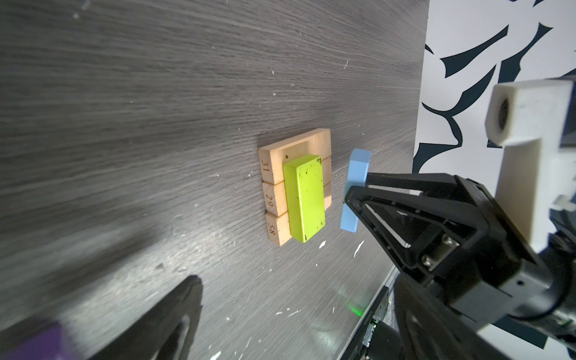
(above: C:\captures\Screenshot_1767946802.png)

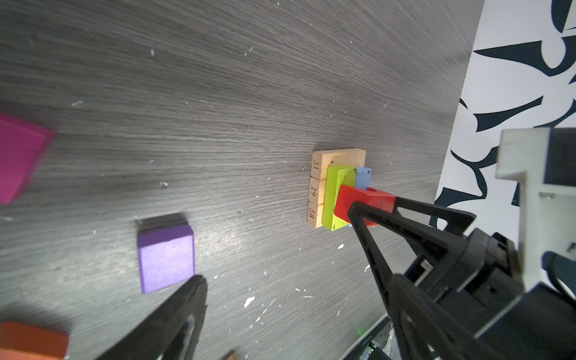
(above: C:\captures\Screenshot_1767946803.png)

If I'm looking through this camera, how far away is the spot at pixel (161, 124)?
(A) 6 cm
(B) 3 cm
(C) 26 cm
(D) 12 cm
(D)
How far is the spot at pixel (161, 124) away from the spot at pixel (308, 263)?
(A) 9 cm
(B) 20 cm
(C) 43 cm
(B)
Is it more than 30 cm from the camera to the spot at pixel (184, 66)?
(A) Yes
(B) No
(B)
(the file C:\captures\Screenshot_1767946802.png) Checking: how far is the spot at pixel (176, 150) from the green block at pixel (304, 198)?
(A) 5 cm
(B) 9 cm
(B)
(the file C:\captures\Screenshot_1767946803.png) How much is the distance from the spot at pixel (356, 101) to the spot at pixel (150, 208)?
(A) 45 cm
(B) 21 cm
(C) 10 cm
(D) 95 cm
(B)
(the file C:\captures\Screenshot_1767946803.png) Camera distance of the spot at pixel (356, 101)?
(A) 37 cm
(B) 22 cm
(B)
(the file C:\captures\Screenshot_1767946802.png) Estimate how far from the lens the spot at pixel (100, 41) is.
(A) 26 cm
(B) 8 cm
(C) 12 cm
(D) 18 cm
(B)
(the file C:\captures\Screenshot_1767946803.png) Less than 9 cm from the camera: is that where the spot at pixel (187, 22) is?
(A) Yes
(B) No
(B)
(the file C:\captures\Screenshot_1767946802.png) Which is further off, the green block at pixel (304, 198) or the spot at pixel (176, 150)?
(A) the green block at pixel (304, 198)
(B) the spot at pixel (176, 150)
(A)
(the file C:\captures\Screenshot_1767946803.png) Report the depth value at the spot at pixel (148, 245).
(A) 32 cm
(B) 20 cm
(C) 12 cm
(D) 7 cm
(C)
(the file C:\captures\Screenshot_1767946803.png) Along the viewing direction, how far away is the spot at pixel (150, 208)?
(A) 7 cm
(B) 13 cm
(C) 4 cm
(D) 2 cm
(B)
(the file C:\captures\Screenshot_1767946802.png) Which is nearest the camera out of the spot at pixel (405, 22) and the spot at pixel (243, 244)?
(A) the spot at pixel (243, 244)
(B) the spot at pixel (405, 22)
(A)
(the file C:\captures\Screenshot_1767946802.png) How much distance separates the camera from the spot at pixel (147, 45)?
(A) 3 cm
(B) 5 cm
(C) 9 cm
(C)
